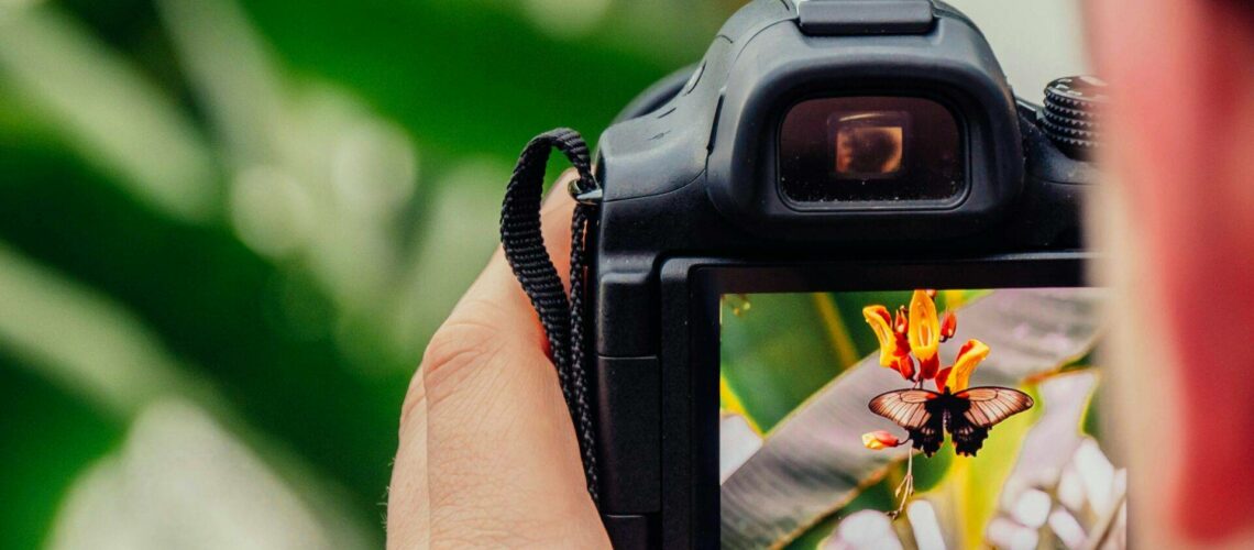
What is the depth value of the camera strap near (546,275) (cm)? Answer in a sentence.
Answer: The distance between the lens and the camera strap near (546,275) is 27.6 cm.
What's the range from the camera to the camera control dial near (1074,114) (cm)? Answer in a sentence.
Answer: In this image, the depth of the camera control dial near (1074,114) is roughly 26.1 cm.
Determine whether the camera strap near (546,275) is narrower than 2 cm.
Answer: Yep.
